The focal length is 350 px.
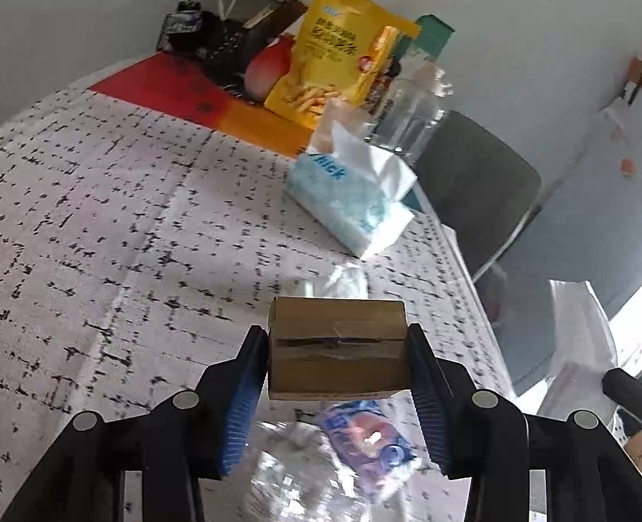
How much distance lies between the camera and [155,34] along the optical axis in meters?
0.739

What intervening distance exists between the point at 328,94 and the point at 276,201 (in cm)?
32.3

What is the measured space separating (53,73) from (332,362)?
119.3 centimetres

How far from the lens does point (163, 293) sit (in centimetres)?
25.7

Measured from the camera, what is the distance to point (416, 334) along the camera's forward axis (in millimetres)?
113

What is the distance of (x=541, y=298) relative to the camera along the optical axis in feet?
3.622

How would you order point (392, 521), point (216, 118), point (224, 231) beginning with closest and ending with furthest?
point (392, 521), point (224, 231), point (216, 118)

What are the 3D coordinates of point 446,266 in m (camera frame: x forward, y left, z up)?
(0.501, -0.184, -0.009)

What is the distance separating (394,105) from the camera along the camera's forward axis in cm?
60.0

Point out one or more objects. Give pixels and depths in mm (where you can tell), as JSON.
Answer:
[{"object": "small cardboard box", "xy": [336, 347], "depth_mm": 112}, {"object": "clear jar", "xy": [408, 111]}, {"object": "yellow snack bag", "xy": [333, 54], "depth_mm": 583}, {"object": "tissue pack", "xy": [350, 197], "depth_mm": 404}, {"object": "table", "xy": [45, 250], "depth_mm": 222}, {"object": "blue label", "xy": [370, 442], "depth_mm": 218}]

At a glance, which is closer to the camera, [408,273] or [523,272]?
[408,273]

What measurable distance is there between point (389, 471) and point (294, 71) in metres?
0.645

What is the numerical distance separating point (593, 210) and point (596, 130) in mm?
313

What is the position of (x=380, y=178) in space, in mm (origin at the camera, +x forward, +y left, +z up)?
(404, -70, 96)

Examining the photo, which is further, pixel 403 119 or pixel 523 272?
pixel 523 272

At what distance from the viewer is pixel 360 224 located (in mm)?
395

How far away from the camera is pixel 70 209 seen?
263 mm

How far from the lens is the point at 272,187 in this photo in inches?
17.35
